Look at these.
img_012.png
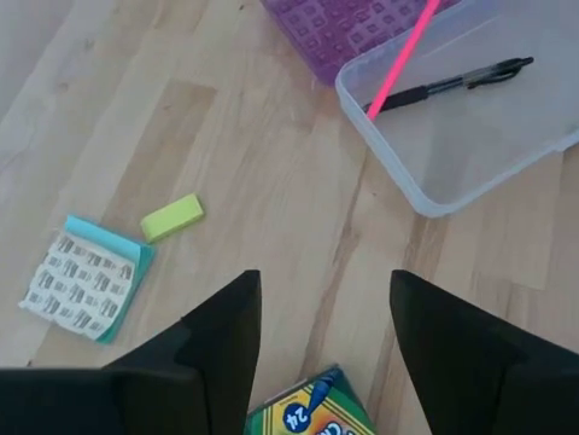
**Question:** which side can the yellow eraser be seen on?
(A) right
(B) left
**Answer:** B

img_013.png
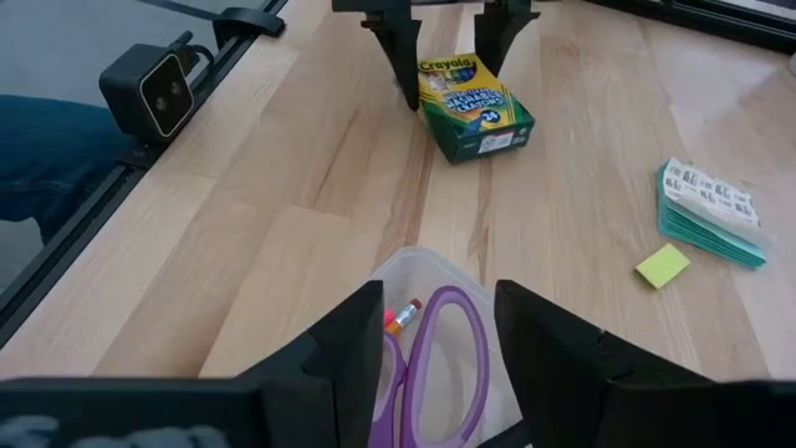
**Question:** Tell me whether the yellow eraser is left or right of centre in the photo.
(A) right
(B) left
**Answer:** A

